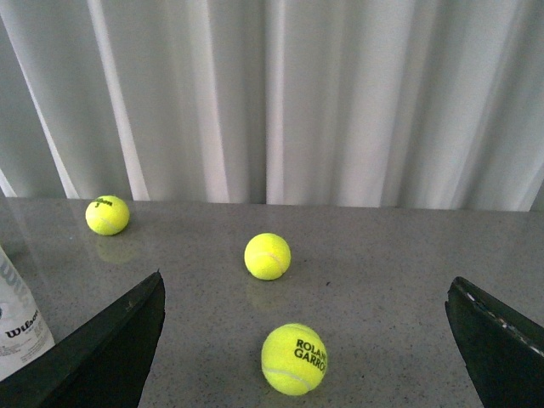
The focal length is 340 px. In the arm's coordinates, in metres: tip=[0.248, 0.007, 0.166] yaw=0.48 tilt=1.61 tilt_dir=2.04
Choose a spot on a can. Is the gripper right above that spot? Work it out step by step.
Can: pixel (17, 324)
Where the gripper would land: below the image
Offset right in the image ≈ -0.249 m
Offset up in the image ≈ 0.148 m
Image right, in the arm's axes = (cos(yaw), sin(yaw)) = (cos(0.48), sin(0.48)) = (0.887, 0.462)
Image up, in the arm's axes = (-sin(yaw), cos(yaw)) = (-0.462, 0.887)
Move = offset right * image right + offset up * image up = -0.249 * (0.887, 0.462) + 0.148 * (-0.462, 0.887) = (-0.289, 0.016) m
Target = tip + move = (0.248, 0.007) + (-0.289, 0.016) = (-0.041, 0.023) m
Length of the move = sqrt((-0.289)^2 + 0.016^2) = 0.289 m
Lined up (within 0.02 m)? 0.289 >= 0.02, so no
